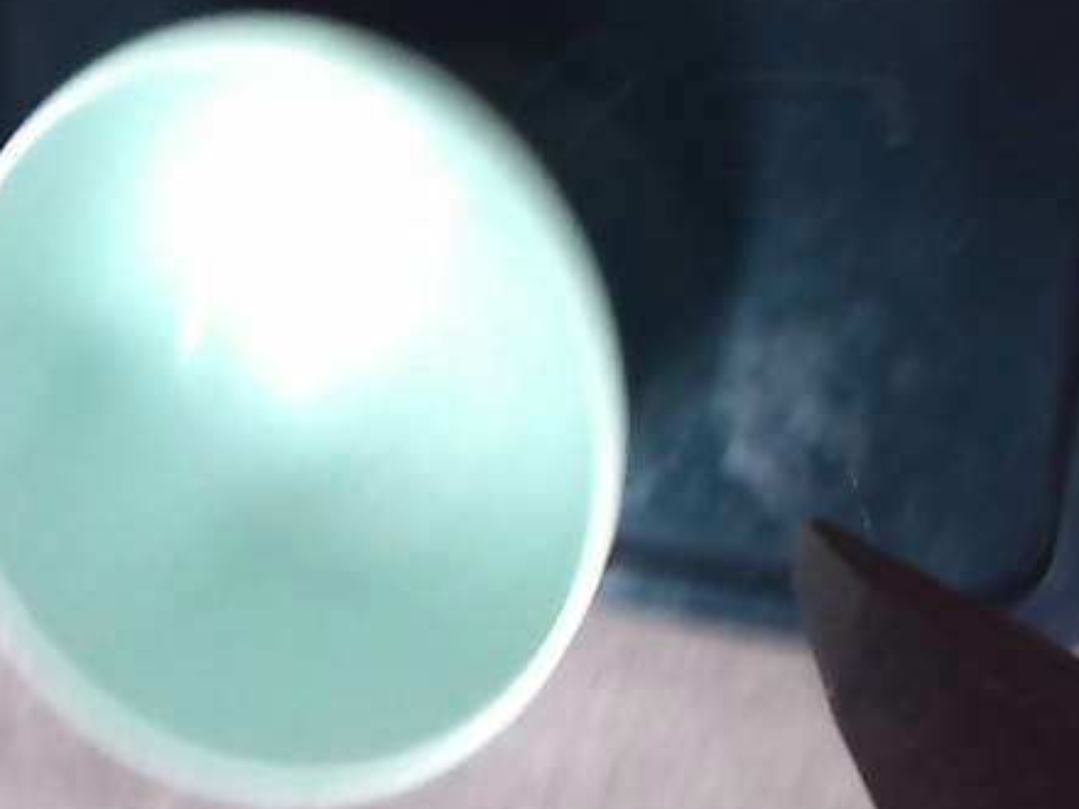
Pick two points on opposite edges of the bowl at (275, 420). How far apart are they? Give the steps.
Actual span ~ 12.7 cm
Opposite edges: (133, 41), (423, 781)
Span in the image = sqrt((423 - 133)**2 + (781 - 41)**2) = 795 px
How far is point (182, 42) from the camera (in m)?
0.17
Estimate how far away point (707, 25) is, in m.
0.20
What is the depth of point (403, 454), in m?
0.23
